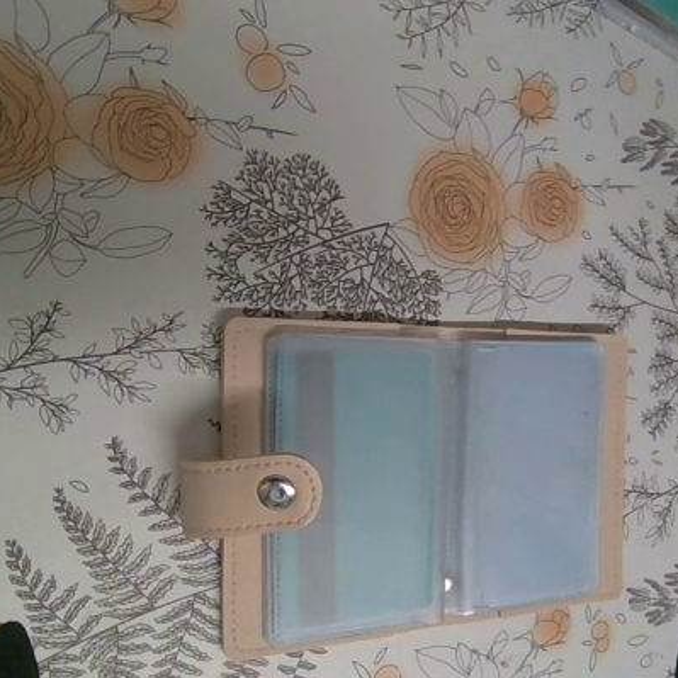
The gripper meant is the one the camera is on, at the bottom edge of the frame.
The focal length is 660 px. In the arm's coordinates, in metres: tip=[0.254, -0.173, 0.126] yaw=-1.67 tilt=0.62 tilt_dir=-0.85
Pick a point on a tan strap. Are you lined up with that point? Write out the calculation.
Tan strap: pixel (221, 500)
Spot straight below the gripper: (199, 533)
Error right in the picture ~ 0.005 m
Error up in the picture ~ 0.010 m
Picture right, in the arm's axes = (cos(yaw), sin(yaw)) = (cos(-1.67), sin(-1.67)) = (-0.099, -0.995)
Picture up, in the arm's axes = (-sin(yaw), cos(yaw)) = (0.995, -0.099)
Move = error right * picture right + error up * picture up = 0.005 * (-0.099, -0.995) + 0.010 * (0.995, -0.099) = (0.009, -0.006) m
Goal = tip + move = (0.254, -0.173) + (0.009, -0.006) = (0.263, -0.179) m
Distance to move = sqrt(0.009**2 + (-0.006)**2) = 0.011 m
Lined up (within 0.02 m)? 0.011 < 0.02, so yes
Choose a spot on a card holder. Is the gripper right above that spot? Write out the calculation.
Card holder: pixel (444, 457)
Spot straight below the gripper: (199, 533)
Error right in the picture ~ 0.084 m
Error up in the picture ~ 0.015 m
Picture right, in the arm's axes = (cos(yaw), sin(yaw)) = (cos(-1.67), sin(-1.67)) = (-0.099, -0.995)
Picture up, in the arm's axes = (-sin(yaw), cos(yaw)) = (0.995, -0.099)
Move = error right * picture right + error up * picture up = 0.084 * (-0.099, -0.995) + 0.015 * (0.995, -0.099) = (0.007, -0.085) m
Goal = tip + move = (0.254, -0.173) + (0.007, -0.085) = (0.261, -0.258) m
Distance to move = sqrt(0.007**2 + (-0.085)**2) = 0.085 m
Lined up (within 0.02 m)? 0.085 >= 0.02, so no
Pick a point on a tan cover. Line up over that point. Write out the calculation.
Tan cover: pixel (243, 339)
Spot straight below the gripper: (199, 533)
Error right in the picture ~ 0.017 m
Error up in the picture ~ 0.054 m
Picture right, in the arm's axes = (cos(yaw), sin(yaw)) = (cos(-1.67), sin(-1.67)) = (-0.099, -0.995)
Picture up, in the arm's axes = (-sin(yaw), cos(yaw)) = (0.995, -0.099)
Move = error right * picture right + error up * picture up = 0.017 * (-0.099, -0.995) + 0.054 * (0.995, -0.099) = (0.052, -0.022) m
Goal = tip + move = (0.254, -0.173) + (0.052, -0.022) = (0.306, -0.195) m
Distance to move = sqrt(0.052**2 + (-0.022)**2) = 0.056 m
Lined up before moving (within 0.02 m)? 0.056 >= 0.02, so no
